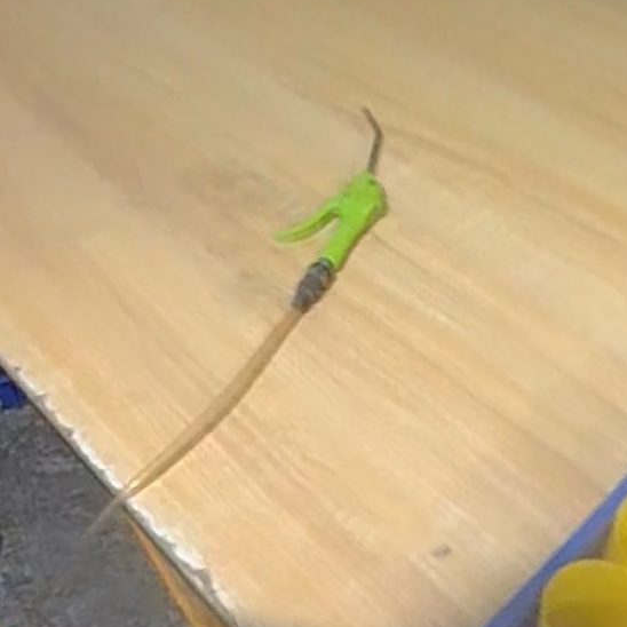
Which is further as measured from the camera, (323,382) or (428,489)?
(323,382)

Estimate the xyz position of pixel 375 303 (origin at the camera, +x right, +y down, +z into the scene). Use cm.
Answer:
(5.5, -0.9, 74.0)

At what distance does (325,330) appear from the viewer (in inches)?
28.54

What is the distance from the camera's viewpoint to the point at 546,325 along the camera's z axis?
2.355 ft

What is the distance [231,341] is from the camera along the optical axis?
708 millimetres

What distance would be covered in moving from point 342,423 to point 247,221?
0.801 ft

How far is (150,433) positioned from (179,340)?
3.40 inches

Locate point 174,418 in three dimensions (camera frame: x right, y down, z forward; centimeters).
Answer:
(-11.4, 8.6, 68.9)

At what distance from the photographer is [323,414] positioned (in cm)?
67.5

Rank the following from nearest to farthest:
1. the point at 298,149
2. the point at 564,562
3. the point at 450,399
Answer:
the point at 564,562 < the point at 450,399 < the point at 298,149

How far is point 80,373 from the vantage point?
713 mm

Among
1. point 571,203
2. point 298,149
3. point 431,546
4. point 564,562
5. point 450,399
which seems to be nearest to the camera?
point 564,562

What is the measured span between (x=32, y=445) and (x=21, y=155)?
33.67 inches

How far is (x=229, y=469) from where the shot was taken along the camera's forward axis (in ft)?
2.116

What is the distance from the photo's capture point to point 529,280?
74.3cm

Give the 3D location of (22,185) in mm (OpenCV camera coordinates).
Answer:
(-320, -140, 935)

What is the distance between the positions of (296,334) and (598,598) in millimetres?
341

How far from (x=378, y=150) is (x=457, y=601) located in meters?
0.469

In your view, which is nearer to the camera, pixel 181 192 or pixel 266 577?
pixel 266 577

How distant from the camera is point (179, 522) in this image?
616mm

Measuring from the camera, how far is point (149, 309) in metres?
0.757

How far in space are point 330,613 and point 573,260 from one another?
380 millimetres

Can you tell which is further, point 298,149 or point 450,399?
point 298,149
